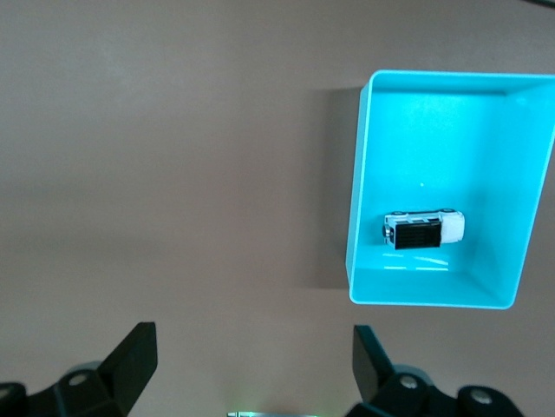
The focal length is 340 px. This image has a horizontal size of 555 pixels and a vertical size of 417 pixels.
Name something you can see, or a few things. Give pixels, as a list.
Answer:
- bin (360, 208)

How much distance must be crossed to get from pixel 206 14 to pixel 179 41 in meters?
0.06

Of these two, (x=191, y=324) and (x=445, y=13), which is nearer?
(x=445, y=13)

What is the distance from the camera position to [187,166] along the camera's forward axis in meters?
0.55

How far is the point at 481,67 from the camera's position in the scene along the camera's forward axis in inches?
19.58

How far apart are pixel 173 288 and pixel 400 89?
1.666 feet

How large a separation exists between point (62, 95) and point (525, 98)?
681 mm

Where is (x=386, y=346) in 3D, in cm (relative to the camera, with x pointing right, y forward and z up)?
(20.1, 62.8, -25.6)

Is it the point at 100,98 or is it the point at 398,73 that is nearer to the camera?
the point at 398,73

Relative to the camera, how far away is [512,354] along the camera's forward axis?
2.046 ft

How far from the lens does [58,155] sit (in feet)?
1.81

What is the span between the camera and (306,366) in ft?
2.12

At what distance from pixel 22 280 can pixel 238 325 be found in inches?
16.12

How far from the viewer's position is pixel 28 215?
1.912 ft

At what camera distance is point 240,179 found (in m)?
0.55

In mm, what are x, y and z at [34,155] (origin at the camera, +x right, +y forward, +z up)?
(-410, 555, 90)

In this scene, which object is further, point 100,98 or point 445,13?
point 100,98

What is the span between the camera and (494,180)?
506mm
